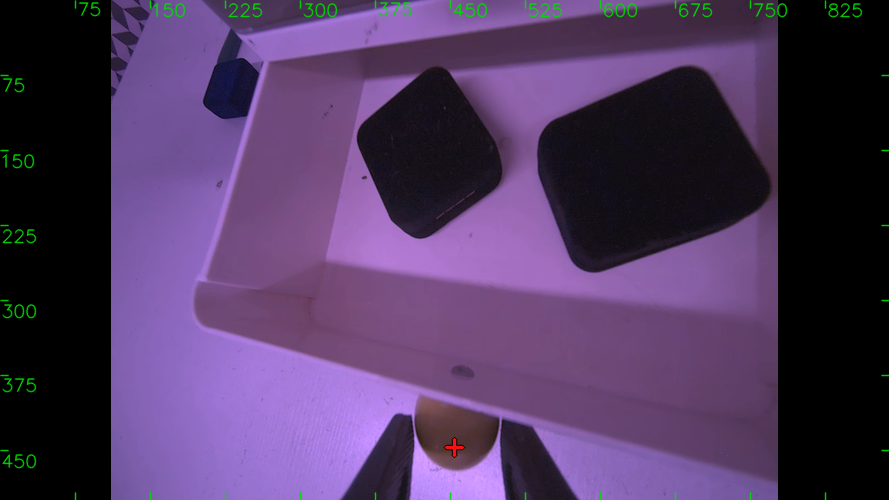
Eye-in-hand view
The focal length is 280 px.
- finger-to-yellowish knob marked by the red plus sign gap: 14 mm
